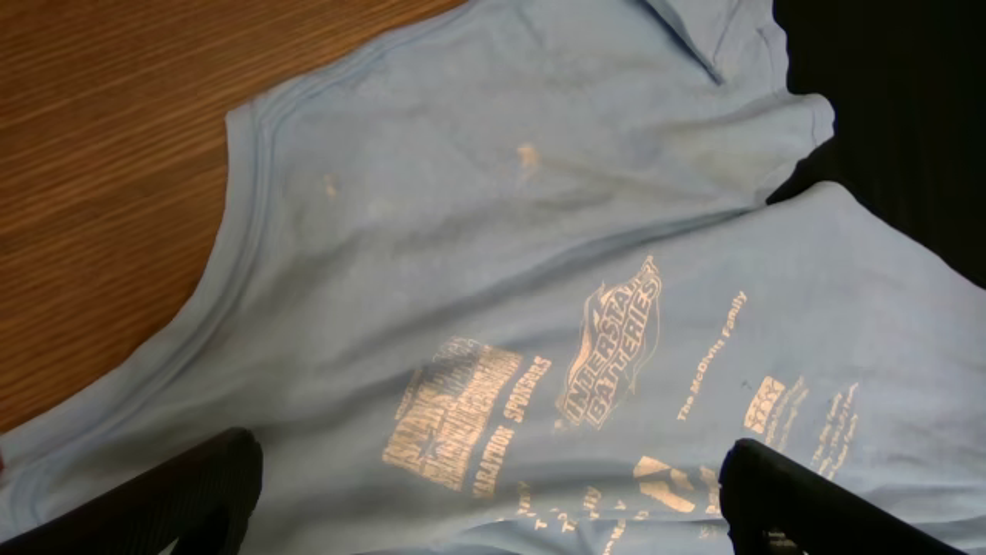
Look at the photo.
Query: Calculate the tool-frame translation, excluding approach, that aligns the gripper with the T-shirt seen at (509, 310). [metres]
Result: 0.009m to the right, then 0.079m down
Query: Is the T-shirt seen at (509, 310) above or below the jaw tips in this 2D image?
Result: above
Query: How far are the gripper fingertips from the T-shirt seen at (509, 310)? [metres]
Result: 0.210m
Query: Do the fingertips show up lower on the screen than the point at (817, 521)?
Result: no
